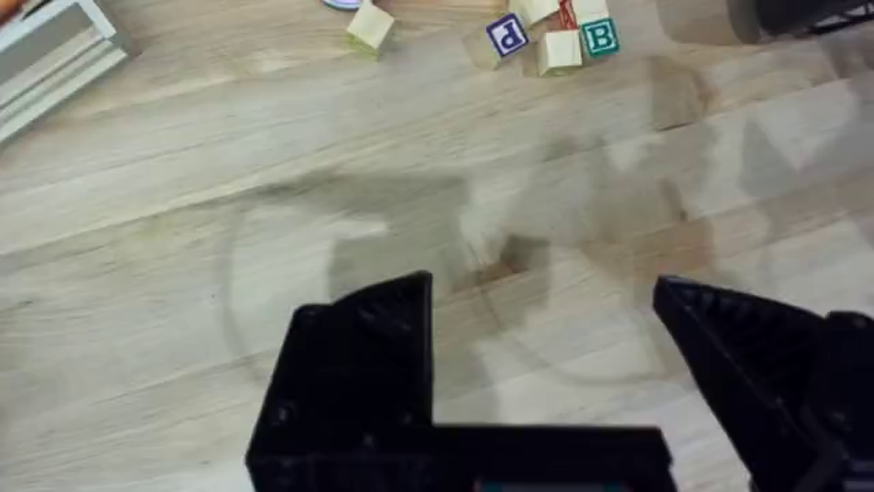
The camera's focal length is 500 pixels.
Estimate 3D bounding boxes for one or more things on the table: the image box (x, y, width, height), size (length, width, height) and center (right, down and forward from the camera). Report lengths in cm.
- wooden alphabet block: [537, 30, 46, 47], [3.5, 3.2, 3.1], [10.6, -16.9, 44.8] cm
- wooden alphabet block: [464, 12, 66, 58], [4.1, 4.0, 3.2], [5.2, -17.9, 44.1] cm

